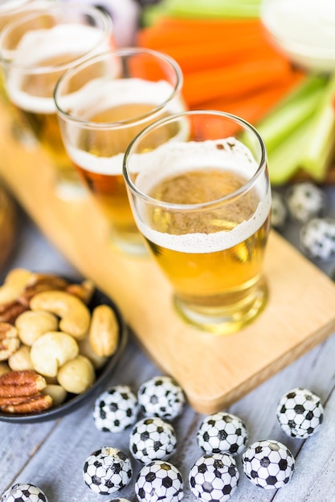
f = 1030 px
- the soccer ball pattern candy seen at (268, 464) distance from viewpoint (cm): 43.9
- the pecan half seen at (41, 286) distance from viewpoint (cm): 50.0
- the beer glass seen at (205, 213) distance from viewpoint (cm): 43.9
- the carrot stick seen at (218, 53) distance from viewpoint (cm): 61.0
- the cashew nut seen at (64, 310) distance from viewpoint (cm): 48.4
